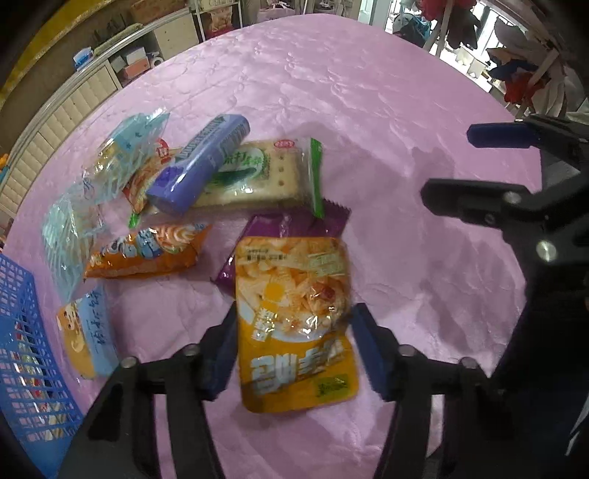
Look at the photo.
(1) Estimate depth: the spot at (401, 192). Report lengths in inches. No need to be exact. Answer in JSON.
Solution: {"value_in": 5}
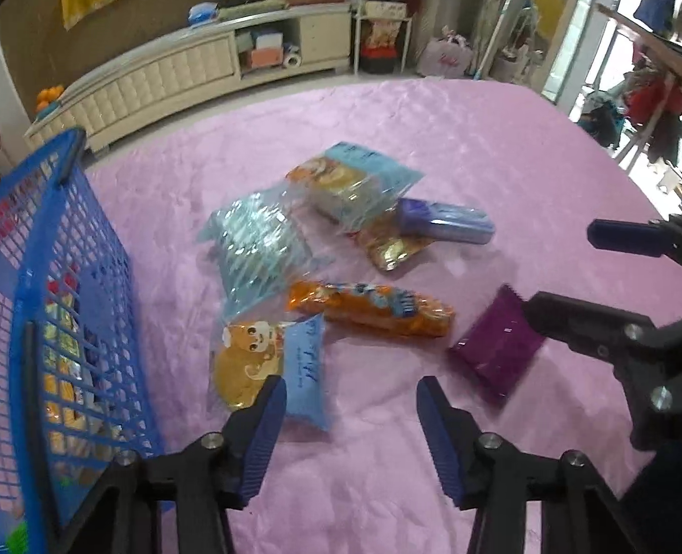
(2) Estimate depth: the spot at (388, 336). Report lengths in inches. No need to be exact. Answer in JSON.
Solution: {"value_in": 8}
